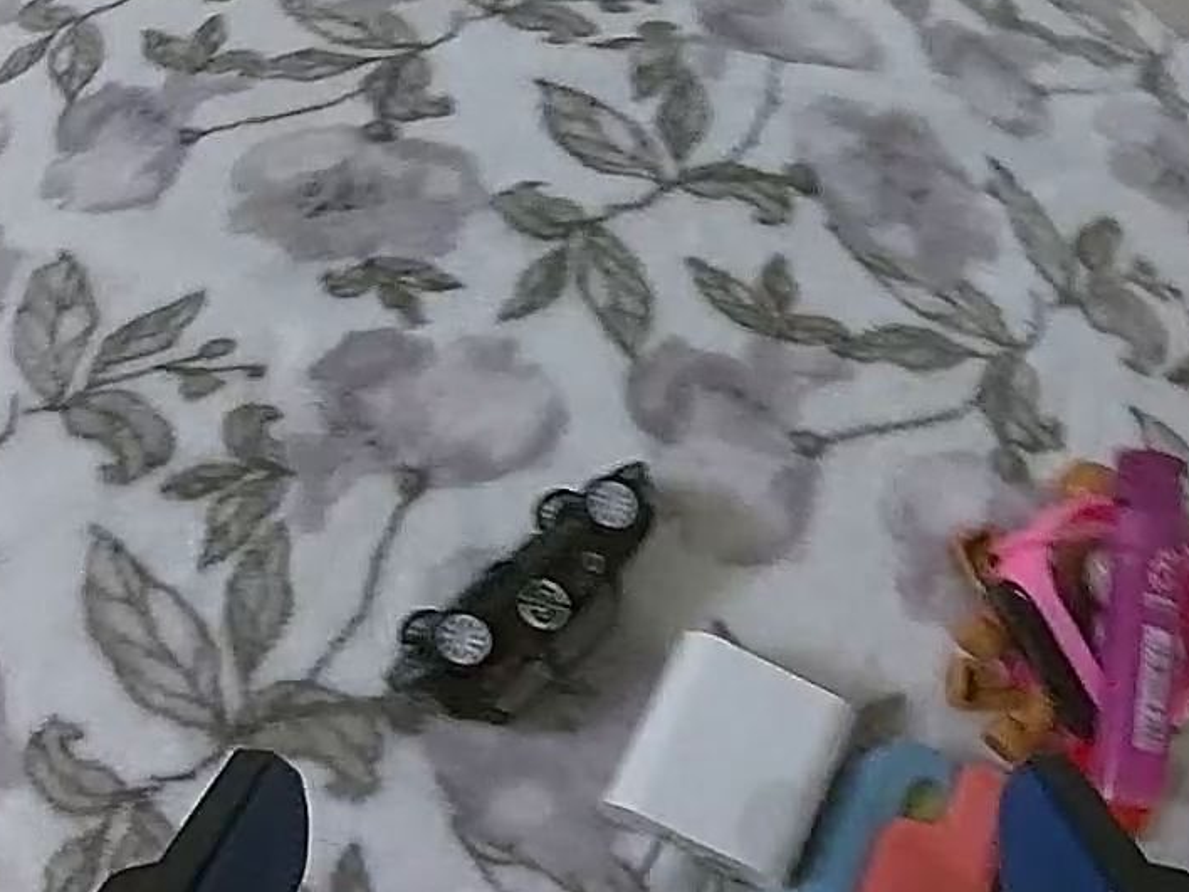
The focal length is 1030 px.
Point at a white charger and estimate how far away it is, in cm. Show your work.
Pixel: (729, 765)
Opposite edges: (689, 849), (777, 668)
Size in the image = sqrt((777 - 689)^2 + (849 - 668)^2) = 201 px
True size ≈ 4.3 cm
Distance = focal length * true size / size in the image = 1030 * 4.3 / 201 = 22.0 cm
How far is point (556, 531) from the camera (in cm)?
22.1
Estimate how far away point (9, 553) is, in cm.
22.5
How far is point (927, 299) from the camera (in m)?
0.30
